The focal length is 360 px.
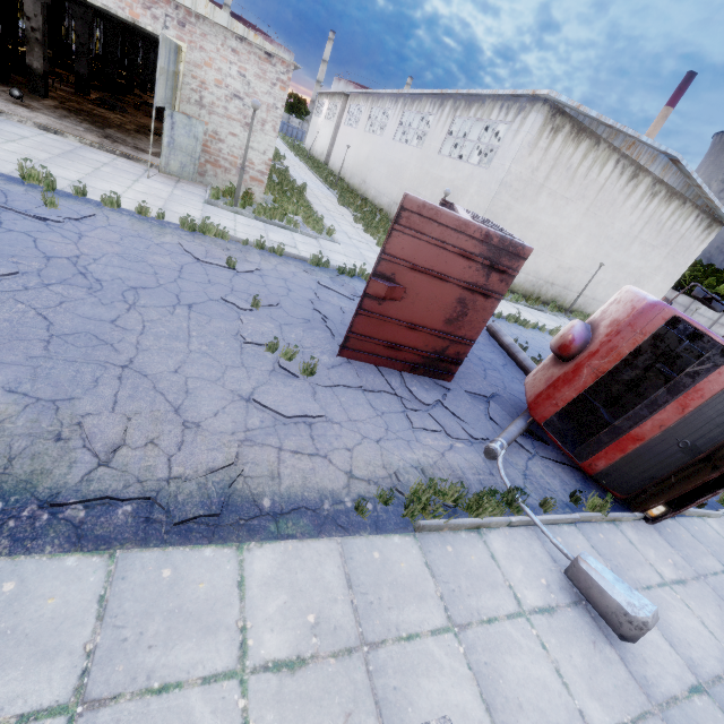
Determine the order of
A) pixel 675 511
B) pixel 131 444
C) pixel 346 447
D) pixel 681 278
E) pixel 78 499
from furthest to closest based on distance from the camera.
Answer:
pixel 681 278, pixel 675 511, pixel 346 447, pixel 131 444, pixel 78 499

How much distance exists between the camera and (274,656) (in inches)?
111

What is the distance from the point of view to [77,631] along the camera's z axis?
2.52 metres

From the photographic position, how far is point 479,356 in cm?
1010

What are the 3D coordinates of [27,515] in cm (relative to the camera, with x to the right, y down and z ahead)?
(-274, 126, 297)

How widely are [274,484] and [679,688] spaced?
4943 mm

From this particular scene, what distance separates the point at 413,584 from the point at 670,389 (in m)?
5.10

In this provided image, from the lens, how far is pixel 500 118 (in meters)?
17.3

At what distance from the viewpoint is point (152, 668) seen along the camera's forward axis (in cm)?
251

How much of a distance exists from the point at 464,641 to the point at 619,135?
71.6ft

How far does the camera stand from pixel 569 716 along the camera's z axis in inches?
129

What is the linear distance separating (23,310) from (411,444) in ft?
18.9

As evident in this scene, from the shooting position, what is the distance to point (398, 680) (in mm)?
3004

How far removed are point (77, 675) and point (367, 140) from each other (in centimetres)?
3781

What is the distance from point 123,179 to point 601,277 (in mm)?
24239

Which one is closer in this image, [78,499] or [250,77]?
[78,499]

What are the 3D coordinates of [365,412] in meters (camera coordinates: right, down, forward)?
(0.06, 0.82, 5.93)

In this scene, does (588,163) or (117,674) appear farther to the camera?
(588,163)

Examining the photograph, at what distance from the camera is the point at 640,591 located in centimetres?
494

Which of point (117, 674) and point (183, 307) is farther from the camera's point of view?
point (183, 307)

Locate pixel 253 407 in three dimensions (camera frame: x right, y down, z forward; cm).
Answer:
(-150, 63, 502)

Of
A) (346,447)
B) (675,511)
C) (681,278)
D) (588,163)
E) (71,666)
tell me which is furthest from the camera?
(681,278)

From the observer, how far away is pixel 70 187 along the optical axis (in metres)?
8.54
